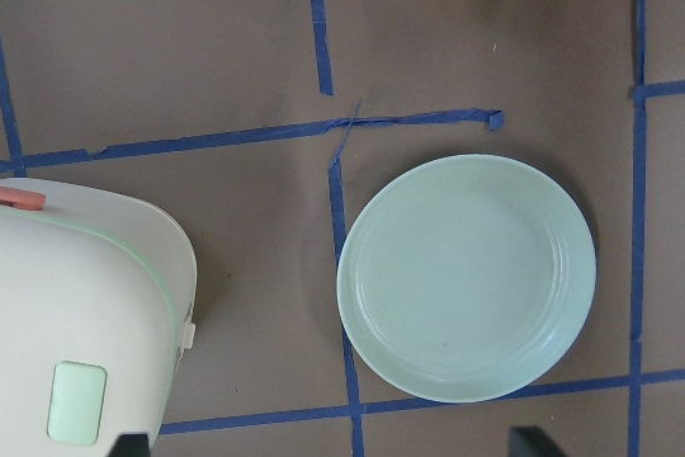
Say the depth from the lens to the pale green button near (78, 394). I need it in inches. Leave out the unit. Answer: 12
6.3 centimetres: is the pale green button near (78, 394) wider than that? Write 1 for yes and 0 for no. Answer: 0
